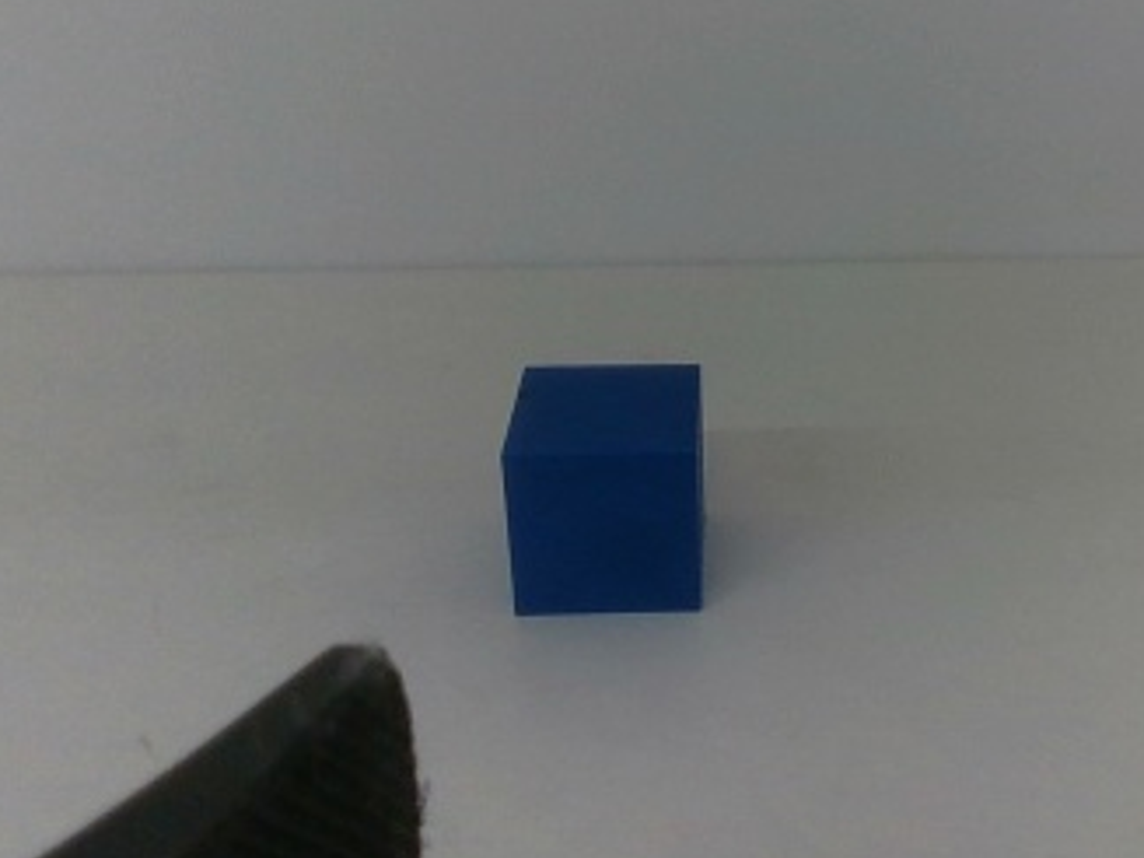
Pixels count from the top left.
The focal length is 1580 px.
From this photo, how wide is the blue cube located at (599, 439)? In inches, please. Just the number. 2.0
